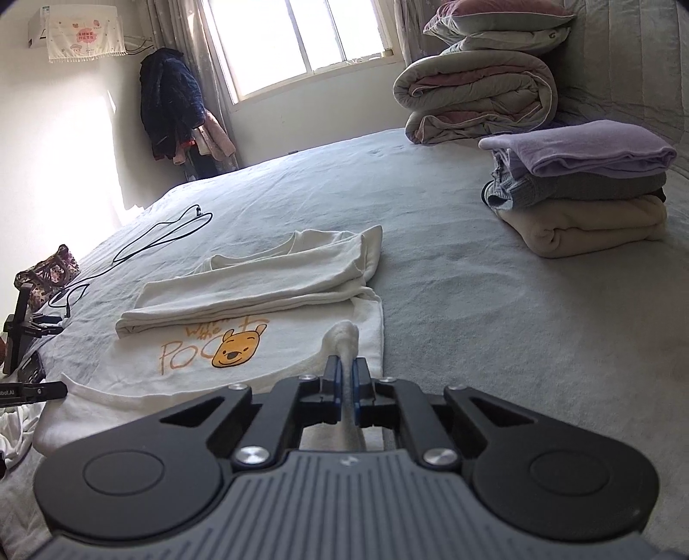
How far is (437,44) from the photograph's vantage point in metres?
1.71

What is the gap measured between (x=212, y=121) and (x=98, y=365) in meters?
2.47

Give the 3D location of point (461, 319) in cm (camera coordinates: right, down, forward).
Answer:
(8.9, 2.6, 23.6)

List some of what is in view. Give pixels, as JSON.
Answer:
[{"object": "window", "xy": [297, 38]}]

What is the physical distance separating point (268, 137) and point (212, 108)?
1.836 ft

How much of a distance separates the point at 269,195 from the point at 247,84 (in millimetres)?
2175

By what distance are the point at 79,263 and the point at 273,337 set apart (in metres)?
1.31

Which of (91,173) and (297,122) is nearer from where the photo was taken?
(91,173)

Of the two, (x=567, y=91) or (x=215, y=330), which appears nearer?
(x=215, y=330)

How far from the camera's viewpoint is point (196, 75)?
1.99 m

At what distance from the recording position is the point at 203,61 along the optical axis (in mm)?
1957

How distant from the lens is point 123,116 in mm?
1795

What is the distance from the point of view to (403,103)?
0.81 m

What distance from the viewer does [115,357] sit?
1.013 feet

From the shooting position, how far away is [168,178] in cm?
232.0

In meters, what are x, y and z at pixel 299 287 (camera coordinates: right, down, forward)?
(-0.046, 0.002, 0.307)

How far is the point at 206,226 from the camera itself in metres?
0.70

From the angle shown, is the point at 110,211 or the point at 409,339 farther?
the point at 110,211
